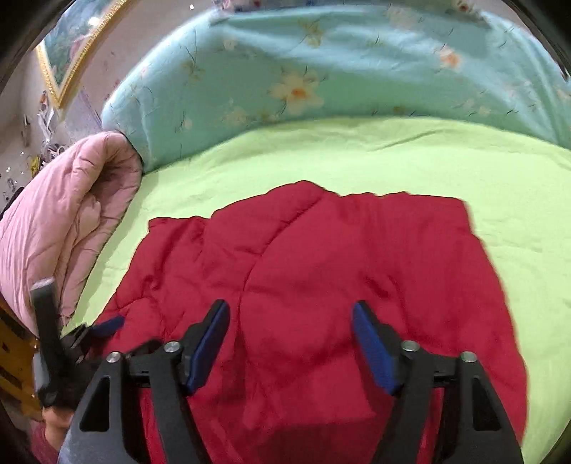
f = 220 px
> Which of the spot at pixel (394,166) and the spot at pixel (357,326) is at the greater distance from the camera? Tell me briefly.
The spot at pixel (394,166) is the more distant one.
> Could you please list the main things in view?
Red fabric, green sheet, floral bedding, pink rolled fabric, black gripper, picture frame
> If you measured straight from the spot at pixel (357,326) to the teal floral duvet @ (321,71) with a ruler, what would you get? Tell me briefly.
Around 17.5 inches, point to point.
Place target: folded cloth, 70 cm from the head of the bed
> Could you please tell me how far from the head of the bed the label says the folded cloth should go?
The label says the folded cloth should go 70 cm from the head of the bed.
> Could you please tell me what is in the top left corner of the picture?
Part of a gold-framed picture
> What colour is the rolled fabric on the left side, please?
The rolled fabric on the left is pink.
